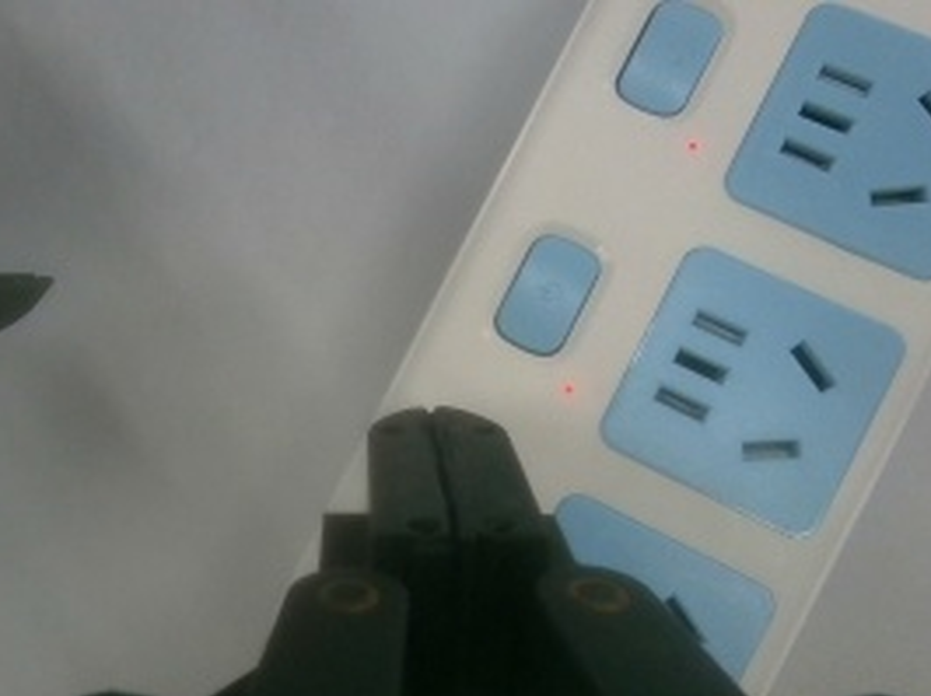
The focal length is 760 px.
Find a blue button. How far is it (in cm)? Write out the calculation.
Pixel: (666, 68)
Opposite edges: (637, 42), (703, 75)
Size in the image = sqrt((703 - 637)^2 + (75 - 42)^2) = 74 px
Real size: about 1.1 cm
Distance = focal length * real size / size in the image = 760 * 1.1 / 74 = 11.3 cm
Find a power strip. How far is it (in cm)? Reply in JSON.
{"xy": [764, 180], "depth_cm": 11.4}
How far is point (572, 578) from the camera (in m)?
0.072
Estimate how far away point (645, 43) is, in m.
0.119
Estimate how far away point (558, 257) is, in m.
0.118
